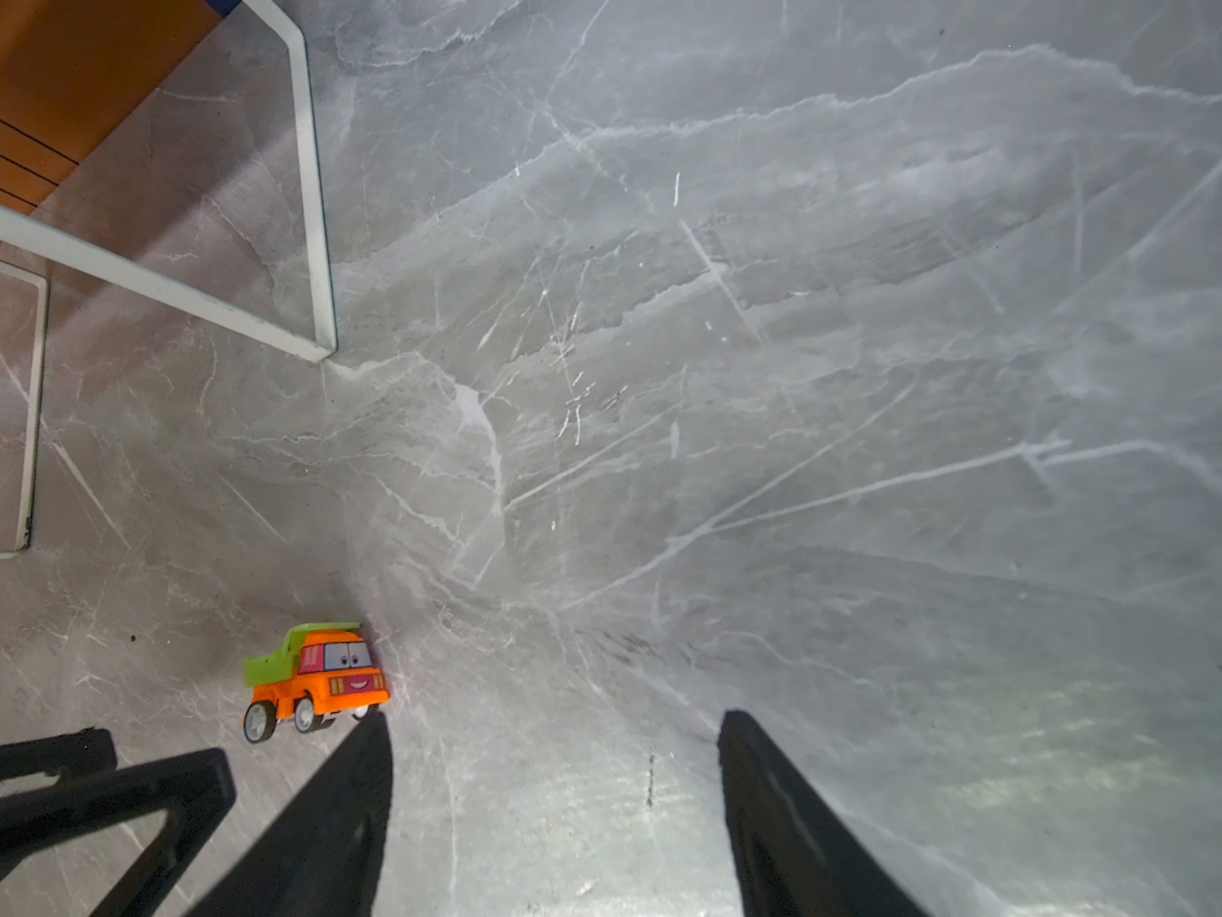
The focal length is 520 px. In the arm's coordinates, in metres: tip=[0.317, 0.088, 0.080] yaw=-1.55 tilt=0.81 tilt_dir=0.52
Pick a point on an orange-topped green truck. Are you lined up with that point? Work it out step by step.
Orange-topped green truck: pixel (320, 679)
Where the gripper would land if lowered straight down: (652, 670)
Gap right in the image ≈ -0.108 m
Gap up in the image ≈ -0.007 m
Image right, in the arm's axes = (cos(yaw), sin(yaw)) = (cos(-1.55), sin(-1.55)) = (0.021, -1.000)
Image up, in the arm's axes = (-sin(yaw), cos(yaw)) = (1.000, 0.021)
Move = gap right × image right + gap up × image up = -0.108 × (0.021, -1.000) + (-0.007) × (1.000, 0.021) = (-0.009, 0.108) m
Goal = tip + move = (0.317, 0.088) + (-0.009, 0.108) = (0.308, 0.196) m
Length of the move = √((-0.009)² + 0.108²) = 0.108 m
Lined up (within 0.02 m)? 0.108 ≥ 0.02, so no
